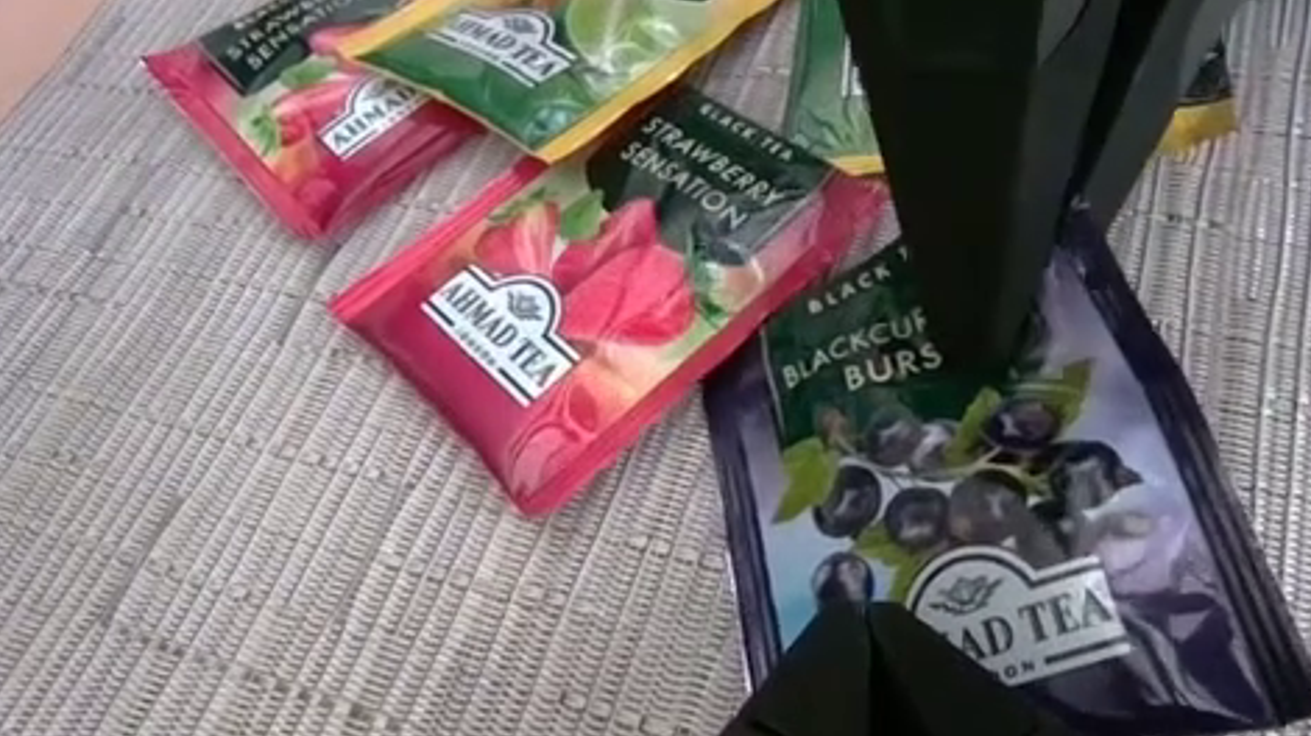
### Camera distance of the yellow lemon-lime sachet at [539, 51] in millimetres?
~174 millimeters

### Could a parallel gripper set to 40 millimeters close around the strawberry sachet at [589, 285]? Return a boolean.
false

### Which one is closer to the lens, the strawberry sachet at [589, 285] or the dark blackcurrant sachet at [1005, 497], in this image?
the dark blackcurrant sachet

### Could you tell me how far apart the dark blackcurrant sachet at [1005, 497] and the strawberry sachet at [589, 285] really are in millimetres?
~81 millimeters

